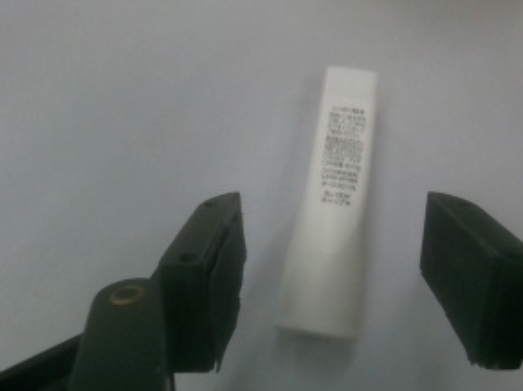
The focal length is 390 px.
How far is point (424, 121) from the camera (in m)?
0.15
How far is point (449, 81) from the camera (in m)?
0.16
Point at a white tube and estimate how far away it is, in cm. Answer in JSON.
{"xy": [323, 278], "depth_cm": 12.5}
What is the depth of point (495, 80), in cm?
16.0
